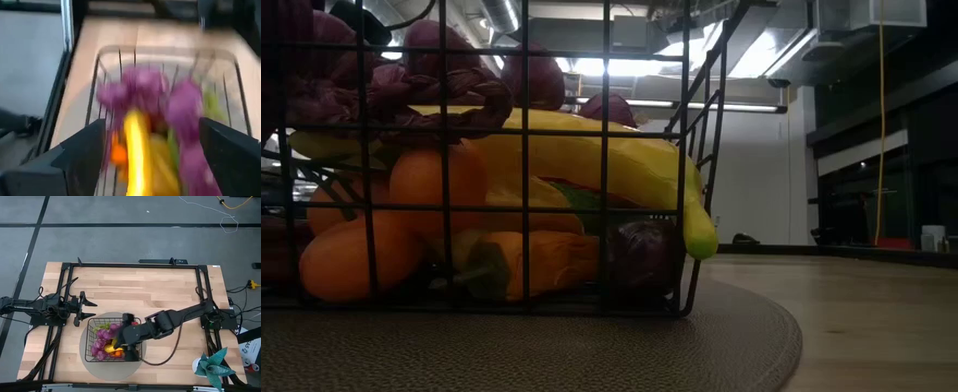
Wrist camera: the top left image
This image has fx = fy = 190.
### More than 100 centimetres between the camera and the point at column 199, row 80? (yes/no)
No.

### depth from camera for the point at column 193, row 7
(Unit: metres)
0.497 metres.

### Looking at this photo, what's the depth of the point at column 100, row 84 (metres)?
0.429 metres.

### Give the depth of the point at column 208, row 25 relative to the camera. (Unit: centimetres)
46.7 centimetres.

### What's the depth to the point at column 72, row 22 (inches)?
17.5 inches.

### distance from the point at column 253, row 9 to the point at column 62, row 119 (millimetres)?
368 millimetres.

